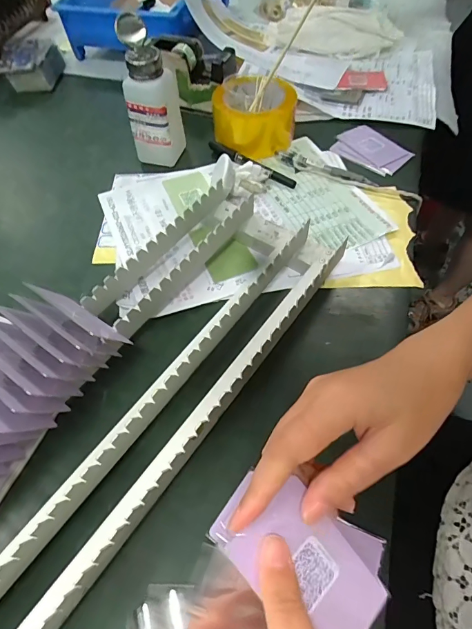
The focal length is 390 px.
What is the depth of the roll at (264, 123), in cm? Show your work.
Endpoints: (212, 116), (295, 116)
True size ≈ 10.8 cm
Size in the image = 295 - 212 = 83 px
Depth = focal length · true size / size in the image = 390 · 10.8 / 83 = 50.7 cm
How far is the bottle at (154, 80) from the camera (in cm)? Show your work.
Endpoints: (136, 14), (160, 167)
True size ≈ 18.7 cm
Size in the image = √((160 - 136)² + (167 - 14)²) = 155 px
Depth = focal length · true size / size in the image = 390 · 18.7 / 155 = 47.1 cm
